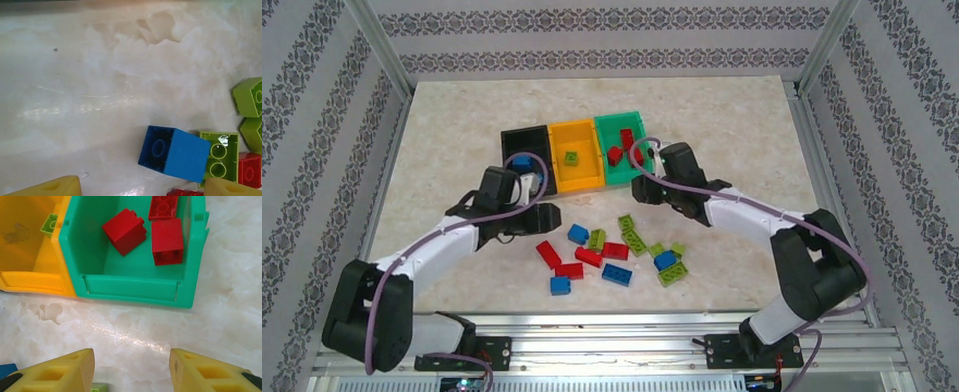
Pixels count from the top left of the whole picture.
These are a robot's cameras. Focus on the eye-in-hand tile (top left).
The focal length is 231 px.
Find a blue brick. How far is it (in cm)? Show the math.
Location: (174, 152)
Opposite edges: (142, 143), (207, 162)
Apparent size = √((207 - 142)² + (162 - 143)²) = 68 px
Actual size ≈ 5.0 cm
Distance from the camera = focal length · actual size / apparent size = 231 · 5.0 / 68 = 17.0 cm
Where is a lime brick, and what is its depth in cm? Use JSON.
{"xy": [219, 154], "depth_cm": 19.5}
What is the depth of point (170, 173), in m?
0.15
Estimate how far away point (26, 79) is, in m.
0.14
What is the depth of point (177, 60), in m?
0.20
